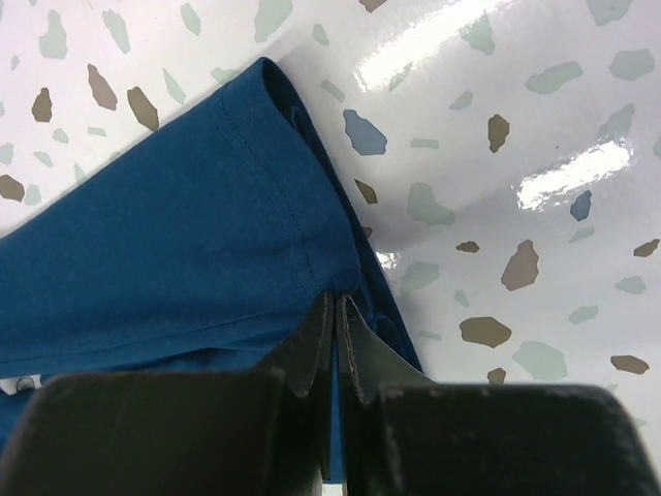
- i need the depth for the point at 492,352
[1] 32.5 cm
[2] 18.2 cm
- [2] 18.2 cm
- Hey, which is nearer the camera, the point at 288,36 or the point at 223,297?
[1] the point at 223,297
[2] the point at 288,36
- [2] the point at 288,36
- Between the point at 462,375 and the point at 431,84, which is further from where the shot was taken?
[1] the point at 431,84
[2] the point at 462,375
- [2] the point at 462,375
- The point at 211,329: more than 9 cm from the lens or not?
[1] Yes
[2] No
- [1] Yes
